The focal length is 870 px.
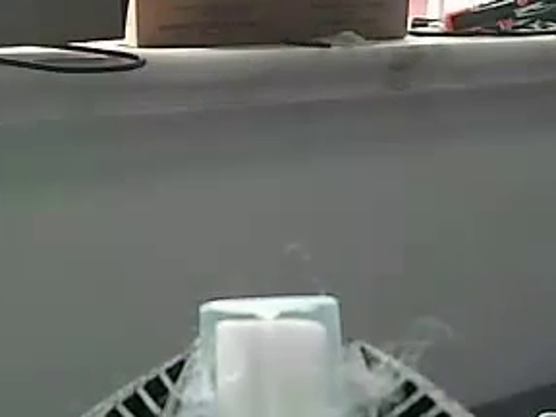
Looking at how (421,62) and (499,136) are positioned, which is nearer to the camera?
(421,62)

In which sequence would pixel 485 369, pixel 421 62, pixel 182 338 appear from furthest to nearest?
pixel 485 369 → pixel 421 62 → pixel 182 338

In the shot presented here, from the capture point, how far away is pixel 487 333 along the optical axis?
63.1cm

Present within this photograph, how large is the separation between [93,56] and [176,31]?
0.069 metres

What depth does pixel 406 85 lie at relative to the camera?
0.522 metres

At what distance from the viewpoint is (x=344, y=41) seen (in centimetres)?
50.5

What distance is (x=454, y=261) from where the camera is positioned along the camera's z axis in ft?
1.959

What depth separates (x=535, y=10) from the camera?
0.667 meters

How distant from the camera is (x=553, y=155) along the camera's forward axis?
2.051ft

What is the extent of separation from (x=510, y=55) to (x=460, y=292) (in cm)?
16.2

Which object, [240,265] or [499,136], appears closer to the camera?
[240,265]

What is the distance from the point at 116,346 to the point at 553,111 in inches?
13.59

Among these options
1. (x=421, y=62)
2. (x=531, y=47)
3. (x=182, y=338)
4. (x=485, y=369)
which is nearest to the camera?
(x=182, y=338)

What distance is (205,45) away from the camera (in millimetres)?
477

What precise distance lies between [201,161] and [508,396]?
0.331 metres

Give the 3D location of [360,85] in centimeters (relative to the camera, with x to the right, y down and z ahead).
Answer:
(4.7, -7.0, 50.2)

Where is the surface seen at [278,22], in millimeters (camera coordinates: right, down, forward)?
(0, -105, 498)

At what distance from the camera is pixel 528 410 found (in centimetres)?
66.9

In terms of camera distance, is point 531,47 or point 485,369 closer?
point 531,47

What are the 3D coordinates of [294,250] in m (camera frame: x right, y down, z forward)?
(0.010, 0.025, 0.519)

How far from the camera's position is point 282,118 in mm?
492

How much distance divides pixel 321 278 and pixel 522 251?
17.8 cm

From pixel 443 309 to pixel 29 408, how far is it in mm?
291
